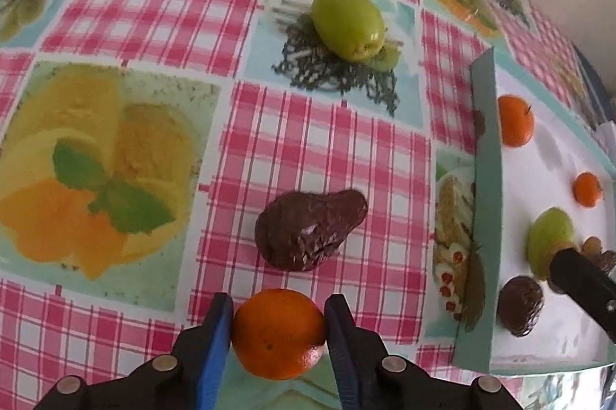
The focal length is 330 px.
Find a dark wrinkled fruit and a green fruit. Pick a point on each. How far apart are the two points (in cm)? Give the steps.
Dark wrinkled fruit: at (300, 229), depth: about 12.1 cm
Green fruit: at (347, 21), depth: about 15.1 cm
Gap in the image plane: about 11.5 cm
Depth gap = 15.1 - 12.1 = 3.0 cm
Total distance = sqrt(gap in the image plane^2 + depth gap^2) = sqrt(11.5^2 + 3.0^2) = 11.9 cm
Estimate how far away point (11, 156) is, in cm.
12.5
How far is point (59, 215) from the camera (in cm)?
12.8
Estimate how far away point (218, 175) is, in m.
0.150
